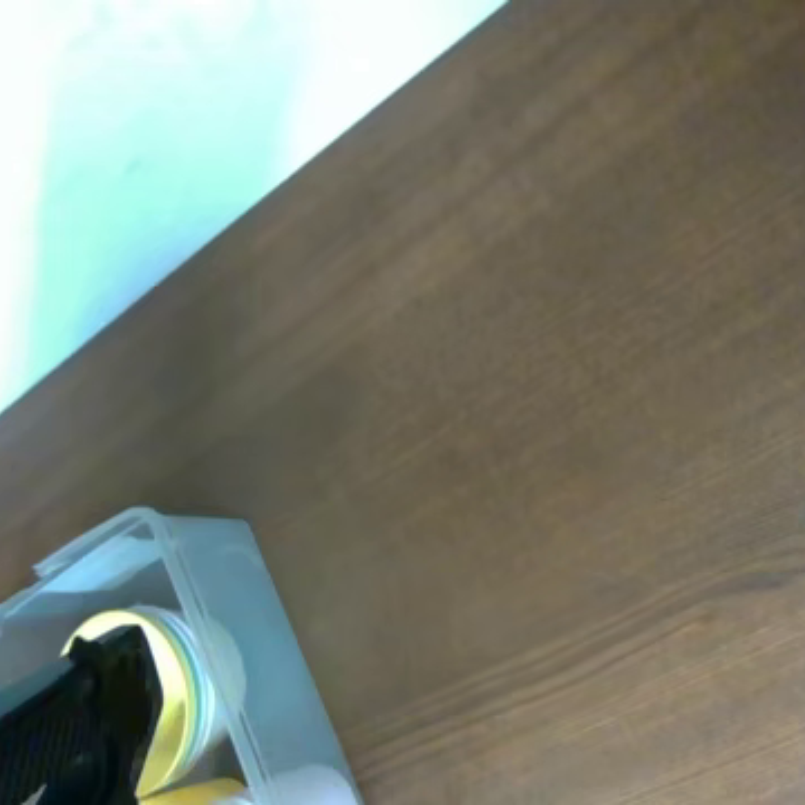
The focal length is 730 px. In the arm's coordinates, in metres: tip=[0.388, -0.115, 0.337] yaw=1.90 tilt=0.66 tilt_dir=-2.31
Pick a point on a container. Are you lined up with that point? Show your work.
Container: pixel (171, 562)
Going straight down, the gripper lands at: (720, 539)
Gap right in the image ≈ -0.316 m
Gap up in the image ≈ -0.016 m
Image right, in the arm's axes = (cos(yaw), sin(yaw)) = (cos(1.90), sin(1.90)) = (-0.323, 0.946)
Image up, in the arm's axes = (-sin(yaw), cos(yaw)) = (-0.946, -0.323)
Move = gap right × image right + gap up × image up = -0.316 × (-0.323, 0.946) + (-0.016) × (-0.946, -0.323) = (0.117, -0.294) m
Target = tip + move = (0.388, -0.115) + (0.117, -0.294) = (0.505, -0.409) m
Distance to move = √(0.117² + (-0.294)²) = 0.316 m
Lined up (within 0.02 m)? 0.316 ≥ 0.02, so no
